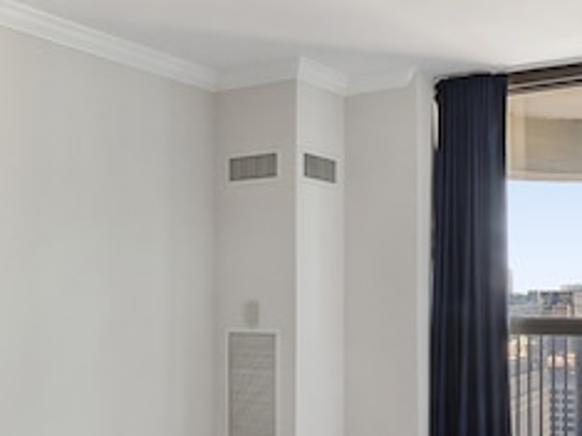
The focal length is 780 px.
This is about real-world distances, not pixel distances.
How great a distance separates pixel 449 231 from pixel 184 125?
1.60m

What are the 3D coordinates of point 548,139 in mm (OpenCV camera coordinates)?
(1520, -454, 4491)

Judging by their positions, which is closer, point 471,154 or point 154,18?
point 154,18

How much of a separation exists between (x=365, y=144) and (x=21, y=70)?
1.92 m

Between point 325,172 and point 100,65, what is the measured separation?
1332 mm

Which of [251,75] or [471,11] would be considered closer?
[471,11]

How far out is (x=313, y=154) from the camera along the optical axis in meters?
4.43

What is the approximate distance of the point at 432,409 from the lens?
172 inches

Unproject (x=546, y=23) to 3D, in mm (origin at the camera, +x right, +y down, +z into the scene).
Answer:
(1205, -906, 3639)

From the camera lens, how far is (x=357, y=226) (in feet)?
15.1

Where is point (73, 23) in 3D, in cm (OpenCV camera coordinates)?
(-98, -88, 380)

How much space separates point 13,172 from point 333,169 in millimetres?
1783

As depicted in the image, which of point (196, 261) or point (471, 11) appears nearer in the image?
point (471, 11)

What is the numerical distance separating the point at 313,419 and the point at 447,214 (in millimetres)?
1395

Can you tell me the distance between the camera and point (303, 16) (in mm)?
3626

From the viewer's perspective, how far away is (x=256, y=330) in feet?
14.3

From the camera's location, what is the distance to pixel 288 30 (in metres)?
3.83

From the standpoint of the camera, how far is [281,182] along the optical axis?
14.2ft

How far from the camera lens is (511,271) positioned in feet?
14.5

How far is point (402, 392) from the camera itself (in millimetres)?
4374

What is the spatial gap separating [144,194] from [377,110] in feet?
4.70
